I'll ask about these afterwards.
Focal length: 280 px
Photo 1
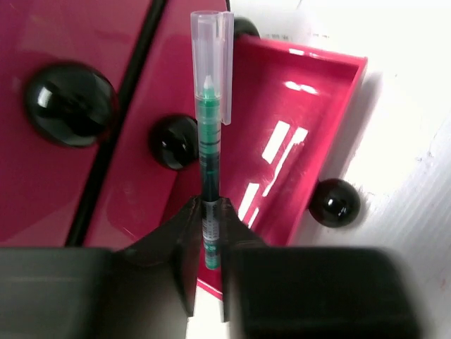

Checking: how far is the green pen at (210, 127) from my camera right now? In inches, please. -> Approx. 4.4 in
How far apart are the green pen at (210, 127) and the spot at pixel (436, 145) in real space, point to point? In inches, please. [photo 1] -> Approx. 5.8 in
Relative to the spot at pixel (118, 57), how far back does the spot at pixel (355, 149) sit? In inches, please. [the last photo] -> Approx. 2.8 in
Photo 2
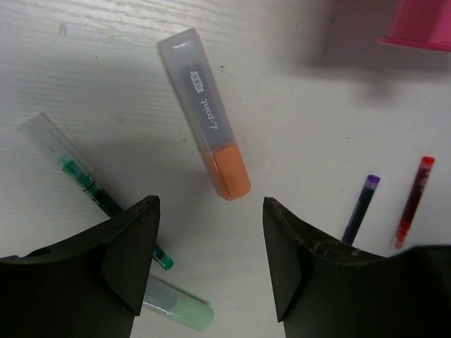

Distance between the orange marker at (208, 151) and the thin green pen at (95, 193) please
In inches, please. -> Approx. 3.0 in
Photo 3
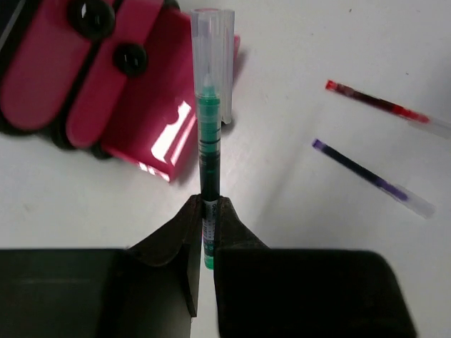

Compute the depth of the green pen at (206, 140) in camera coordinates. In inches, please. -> Approx. 4.6 in
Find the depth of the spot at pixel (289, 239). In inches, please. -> Approx. 12.1 in
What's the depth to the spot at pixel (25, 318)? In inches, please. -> Approx. 1.1 in
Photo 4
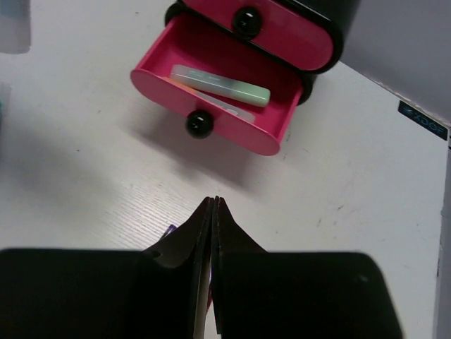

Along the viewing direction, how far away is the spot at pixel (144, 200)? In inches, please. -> Approx. 12.9 in
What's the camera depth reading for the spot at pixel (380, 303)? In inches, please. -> Approx. 1.2 in
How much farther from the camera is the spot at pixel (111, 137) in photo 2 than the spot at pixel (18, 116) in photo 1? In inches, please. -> 3.0 in
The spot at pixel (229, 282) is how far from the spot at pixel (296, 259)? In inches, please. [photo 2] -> Approx. 7.6 in
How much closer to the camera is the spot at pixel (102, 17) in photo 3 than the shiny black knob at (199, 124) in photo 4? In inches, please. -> 3.7 in
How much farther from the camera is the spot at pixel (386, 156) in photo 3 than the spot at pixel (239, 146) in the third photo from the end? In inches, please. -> 4.1 in
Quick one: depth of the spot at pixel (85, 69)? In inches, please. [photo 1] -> Approx. 3.8 in
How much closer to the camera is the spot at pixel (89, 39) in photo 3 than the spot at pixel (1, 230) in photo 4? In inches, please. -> 3.4 in
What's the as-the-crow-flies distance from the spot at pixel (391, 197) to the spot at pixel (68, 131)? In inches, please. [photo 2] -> Approx. 11.8 in
